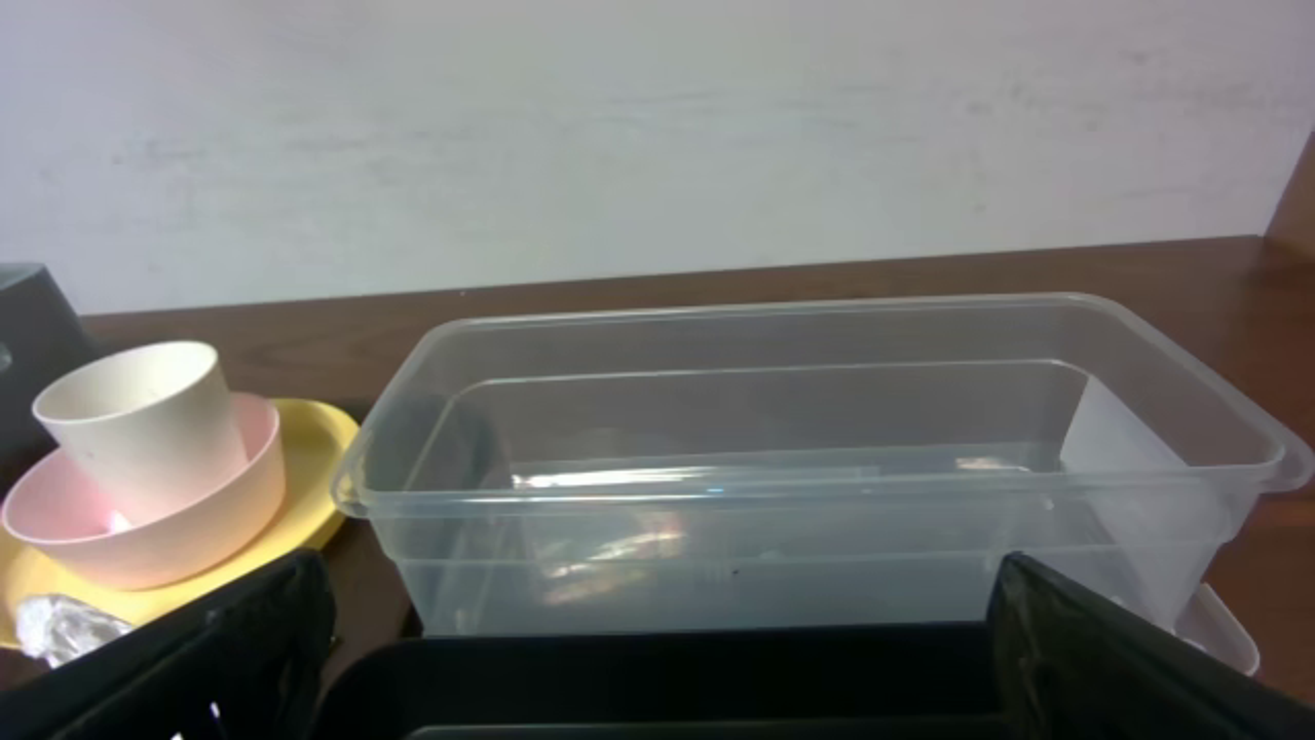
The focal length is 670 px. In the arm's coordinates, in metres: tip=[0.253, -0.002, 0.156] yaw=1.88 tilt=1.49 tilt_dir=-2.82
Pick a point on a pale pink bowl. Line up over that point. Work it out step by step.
Pale pink bowl: pixel (56, 514)
Where the gripper would land: below the image
Gap right in the image: about -0.294 m
Gap up in the image: about 0.167 m
Image right, in the arm's axes = (cos(yaw), sin(yaw)) = (cos(1.88), sin(1.88)) = (-0.304, 0.953)
Image up, in the arm's axes = (-sin(yaw), cos(yaw)) = (-0.953, -0.304)
Move = gap right * image right + gap up * image up = -0.294 * (-0.304, 0.953) + 0.167 * (-0.953, -0.304) = (-0.070, -0.331) m
New position = tip + move = (0.253, -0.002) + (-0.070, -0.331) = (0.183, -0.333) m
Distance to move = sqrt((-0.070)^2 + (-0.331)^2) = 0.338 m
Lined up already (within 0.02 m)? 0.338 >= 0.02, so no
